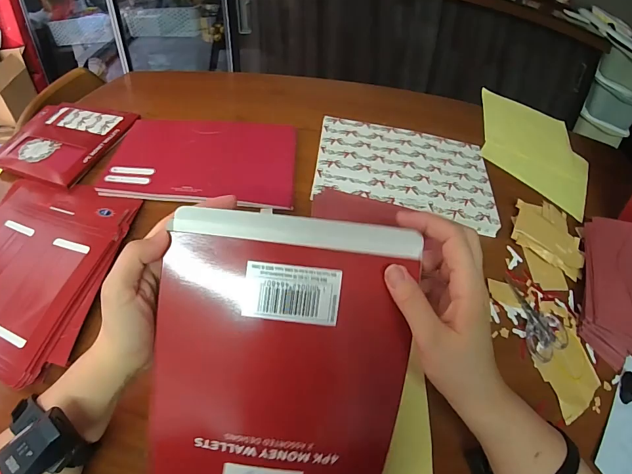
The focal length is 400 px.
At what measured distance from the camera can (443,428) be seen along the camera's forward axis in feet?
1.137

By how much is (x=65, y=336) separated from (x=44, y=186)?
0.255 meters

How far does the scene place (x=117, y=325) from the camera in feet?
0.841

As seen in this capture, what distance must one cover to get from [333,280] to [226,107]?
45.3cm

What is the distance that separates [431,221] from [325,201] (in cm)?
20.8

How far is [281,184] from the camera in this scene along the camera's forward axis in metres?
0.517

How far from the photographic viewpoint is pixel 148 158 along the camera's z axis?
517mm

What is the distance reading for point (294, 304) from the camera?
0.290m

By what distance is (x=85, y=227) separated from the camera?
16.92 inches

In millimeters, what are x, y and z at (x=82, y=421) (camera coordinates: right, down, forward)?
(-169, 144, 245)

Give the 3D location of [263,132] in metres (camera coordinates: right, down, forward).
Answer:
(-0.075, -0.157, 0.589)

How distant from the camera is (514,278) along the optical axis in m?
0.470

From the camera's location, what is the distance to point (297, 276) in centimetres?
29.4

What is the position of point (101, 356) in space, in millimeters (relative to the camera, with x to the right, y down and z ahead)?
(-154, 90, 257)

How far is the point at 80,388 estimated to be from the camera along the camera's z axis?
0.806 ft
